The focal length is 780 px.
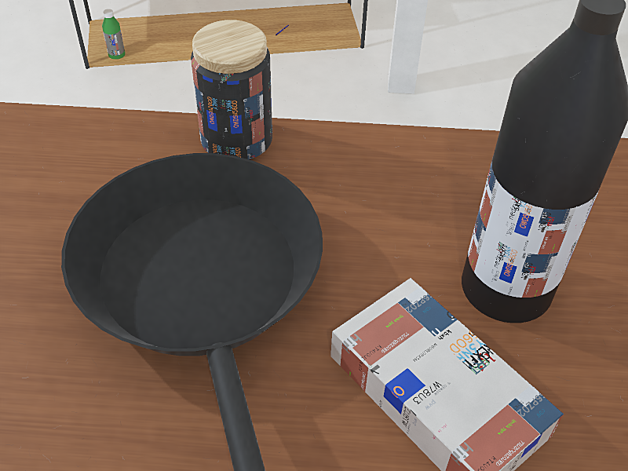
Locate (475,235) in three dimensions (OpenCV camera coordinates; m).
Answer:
(0.144, 0.000, 0.697)

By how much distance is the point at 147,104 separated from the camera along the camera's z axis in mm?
2373

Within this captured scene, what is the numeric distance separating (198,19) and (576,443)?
228.0cm

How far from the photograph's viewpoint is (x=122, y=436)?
0.644 meters

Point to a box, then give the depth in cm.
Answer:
(443, 384), 63.5 cm

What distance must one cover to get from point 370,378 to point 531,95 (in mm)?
262

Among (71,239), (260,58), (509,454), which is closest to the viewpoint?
(509,454)

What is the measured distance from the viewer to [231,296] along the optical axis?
2.411 ft

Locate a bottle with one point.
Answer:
(548, 166)

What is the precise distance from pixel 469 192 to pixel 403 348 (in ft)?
0.806

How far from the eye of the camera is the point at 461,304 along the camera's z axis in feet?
2.423

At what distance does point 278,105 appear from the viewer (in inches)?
93.67

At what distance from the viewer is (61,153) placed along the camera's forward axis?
86.4cm

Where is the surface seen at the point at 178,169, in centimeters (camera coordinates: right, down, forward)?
(-13.9, -6.7, 80.3)

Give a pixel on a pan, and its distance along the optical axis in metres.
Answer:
[195,265], 0.758 metres

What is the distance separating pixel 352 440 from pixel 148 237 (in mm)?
292

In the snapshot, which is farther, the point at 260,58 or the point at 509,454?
the point at 260,58

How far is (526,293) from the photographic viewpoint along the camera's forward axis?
0.691 m

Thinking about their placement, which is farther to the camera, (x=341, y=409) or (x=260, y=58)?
(x=260, y=58)

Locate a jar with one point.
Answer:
[232, 89]

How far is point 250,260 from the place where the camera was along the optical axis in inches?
30.07
